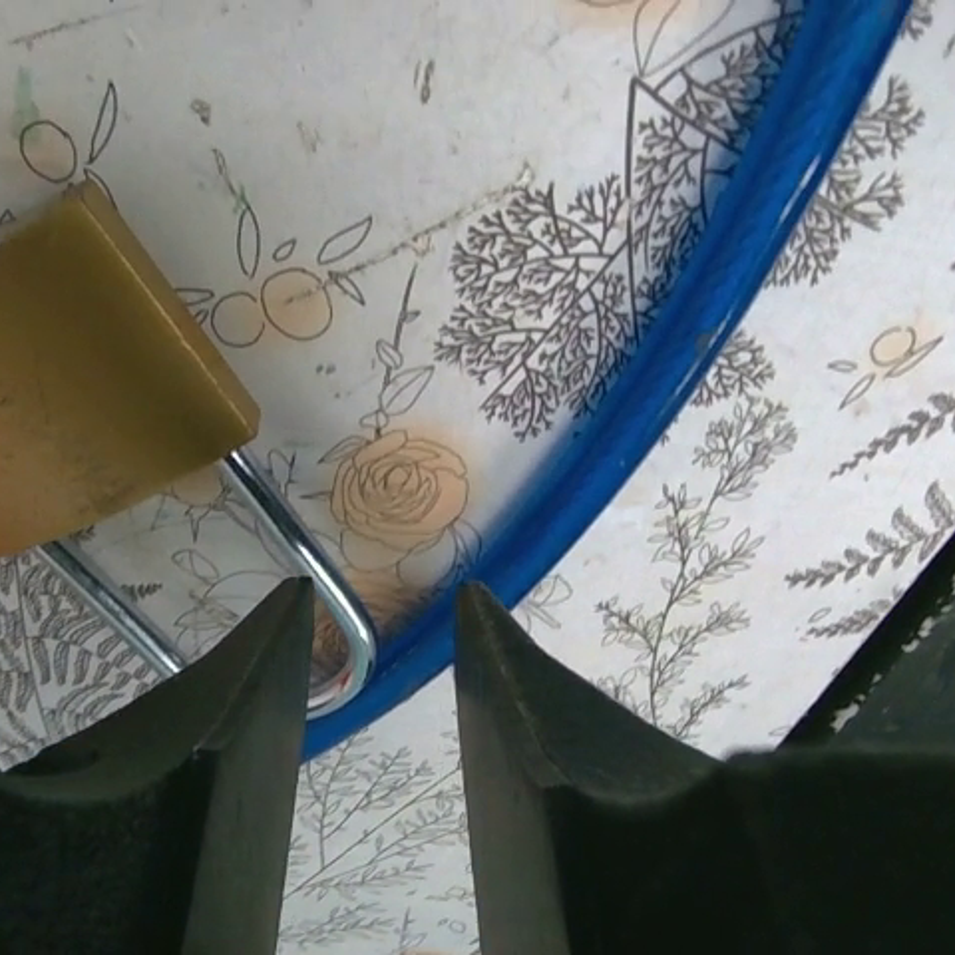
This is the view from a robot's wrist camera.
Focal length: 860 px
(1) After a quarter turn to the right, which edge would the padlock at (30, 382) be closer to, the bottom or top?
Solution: Top
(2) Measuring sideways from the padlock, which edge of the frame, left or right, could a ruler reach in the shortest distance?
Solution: Left
